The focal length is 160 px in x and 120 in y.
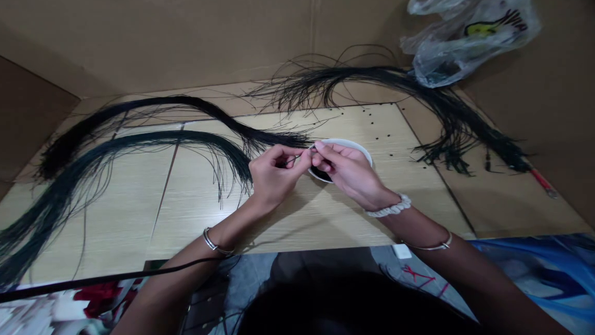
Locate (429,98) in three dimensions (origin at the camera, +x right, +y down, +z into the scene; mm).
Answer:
(325, -229, 409)

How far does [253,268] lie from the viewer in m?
0.904

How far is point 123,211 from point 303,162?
0.384 m

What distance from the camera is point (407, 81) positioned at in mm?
436

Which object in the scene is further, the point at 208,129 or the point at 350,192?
the point at 208,129

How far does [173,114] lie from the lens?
0.409 meters

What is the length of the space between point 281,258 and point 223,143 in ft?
1.355

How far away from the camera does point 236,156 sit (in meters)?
0.344

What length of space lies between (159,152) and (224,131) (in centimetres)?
16.4

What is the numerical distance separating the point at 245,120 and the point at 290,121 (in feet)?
0.359

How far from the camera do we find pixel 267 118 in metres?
0.394

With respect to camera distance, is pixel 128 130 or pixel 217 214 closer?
pixel 217 214

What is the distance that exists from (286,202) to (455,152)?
13.87 inches

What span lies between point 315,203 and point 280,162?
131mm

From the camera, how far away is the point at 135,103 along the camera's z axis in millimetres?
425

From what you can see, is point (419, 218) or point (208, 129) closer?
point (419, 218)

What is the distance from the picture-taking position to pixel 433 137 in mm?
356

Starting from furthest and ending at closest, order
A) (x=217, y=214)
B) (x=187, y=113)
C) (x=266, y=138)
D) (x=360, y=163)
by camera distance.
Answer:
(x=187, y=113), (x=266, y=138), (x=217, y=214), (x=360, y=163)

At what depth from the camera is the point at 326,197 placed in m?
0.310

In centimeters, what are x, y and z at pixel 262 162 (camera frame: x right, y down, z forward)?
(-4.3, -0.8, 20.0)

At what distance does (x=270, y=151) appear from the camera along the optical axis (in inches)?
8.14

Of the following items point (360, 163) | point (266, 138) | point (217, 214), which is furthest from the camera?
point (266, 138)

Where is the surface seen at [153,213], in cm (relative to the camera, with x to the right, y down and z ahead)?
(-27.8, 11.7, 30.6)
